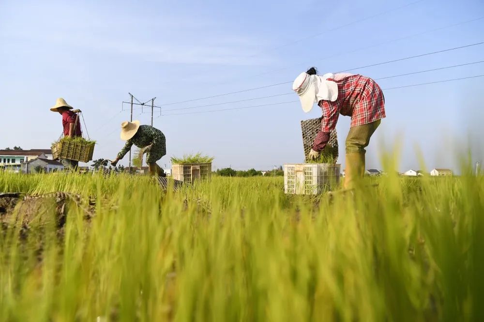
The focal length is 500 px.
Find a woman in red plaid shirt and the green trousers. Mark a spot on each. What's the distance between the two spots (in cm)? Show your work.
Woman in red plaid shirt: pixel (346, 104), depth: about 450.4 cm
Green trousers: pixel (357, 152), depth: about 435.1 cm
Difference across the image: about 44.1 cm
Depth difference = 450.4 - 435.1 = 15.3 cm
Total distance = sqrt(difference across the image^2 + depth difference^2) = sqrt(44.1^2 + 15.3^2) = 46.7 cm
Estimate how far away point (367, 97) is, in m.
4.390
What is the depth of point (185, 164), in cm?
626.2
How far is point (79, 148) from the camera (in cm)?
662.9
